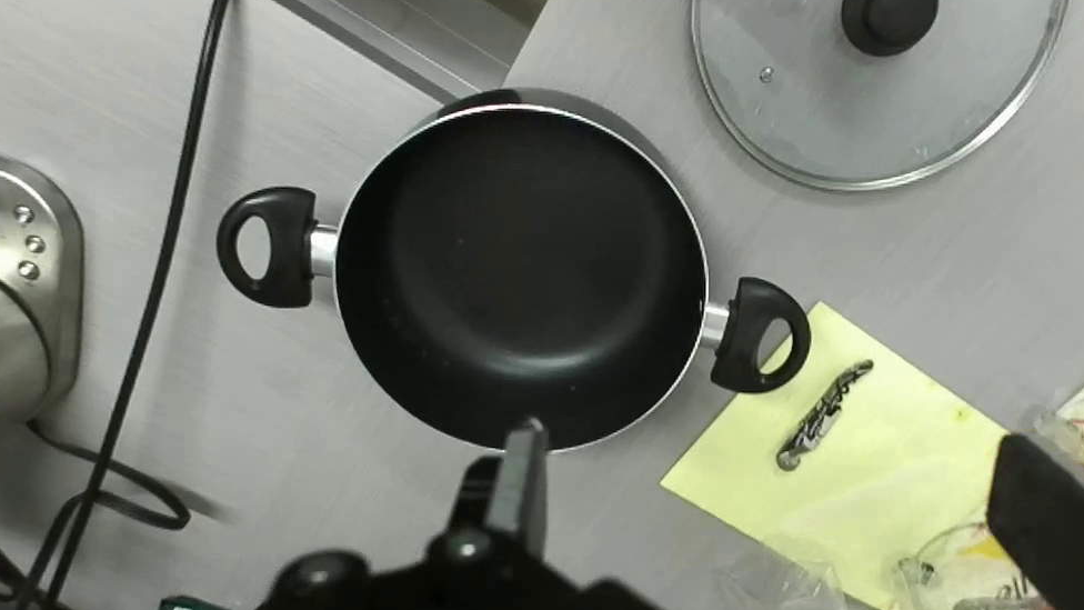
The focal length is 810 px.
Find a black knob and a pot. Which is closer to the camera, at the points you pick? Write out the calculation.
Black knob: pixel (894, 20), depth ≈ 48.9 cm
Pot: pixel (509, 257), depth ≈ 62.5 cm
Comparison: 48.9 < 62.5
Closer: black knob
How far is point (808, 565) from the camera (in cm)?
75.4
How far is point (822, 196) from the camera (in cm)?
61.0
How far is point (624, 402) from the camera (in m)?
0.610
